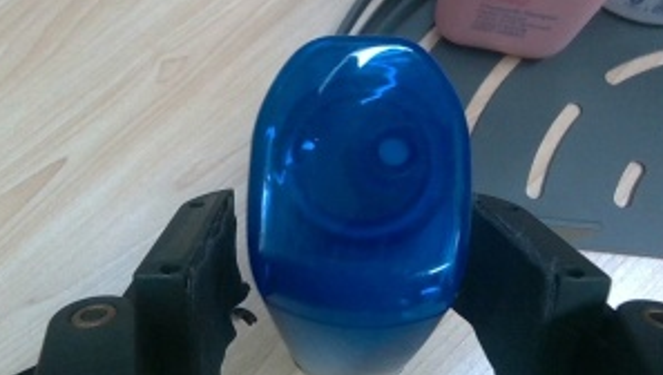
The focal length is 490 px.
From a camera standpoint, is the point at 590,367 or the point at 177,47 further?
the point at 177,47

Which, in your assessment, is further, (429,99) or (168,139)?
(168,139)

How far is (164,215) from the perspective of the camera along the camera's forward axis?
0.239m

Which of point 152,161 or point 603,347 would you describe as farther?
point 152,161

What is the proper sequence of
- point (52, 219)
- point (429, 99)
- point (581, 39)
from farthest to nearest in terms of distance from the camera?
point (581, 39) > point (52, 219) > point (429, 99)

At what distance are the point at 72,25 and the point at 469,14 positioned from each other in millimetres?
217

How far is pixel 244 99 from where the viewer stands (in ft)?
0.847

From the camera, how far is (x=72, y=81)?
0.863ft

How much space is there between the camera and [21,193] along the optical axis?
243mm

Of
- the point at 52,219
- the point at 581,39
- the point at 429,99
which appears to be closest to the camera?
the point at 429,99

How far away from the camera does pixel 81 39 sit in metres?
0.272

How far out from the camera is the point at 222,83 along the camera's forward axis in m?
0.261

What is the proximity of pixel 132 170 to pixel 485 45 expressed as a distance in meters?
0.191

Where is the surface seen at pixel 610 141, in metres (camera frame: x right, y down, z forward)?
(0.137, -0.022, 0.248)

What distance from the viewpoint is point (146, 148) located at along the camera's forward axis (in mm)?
250

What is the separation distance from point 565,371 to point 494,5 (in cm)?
18.5

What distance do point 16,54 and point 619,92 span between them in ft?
1.072

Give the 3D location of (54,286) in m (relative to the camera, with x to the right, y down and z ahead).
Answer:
(-0.137, 0.049, 0.228)

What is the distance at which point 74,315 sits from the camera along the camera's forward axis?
69 mm

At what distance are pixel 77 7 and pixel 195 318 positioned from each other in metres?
0.270

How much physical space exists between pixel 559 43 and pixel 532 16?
2.7 centimetres

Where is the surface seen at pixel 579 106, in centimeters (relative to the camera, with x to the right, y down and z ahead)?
(12.5, -4.1, 25.5)

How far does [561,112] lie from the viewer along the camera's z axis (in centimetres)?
25.4
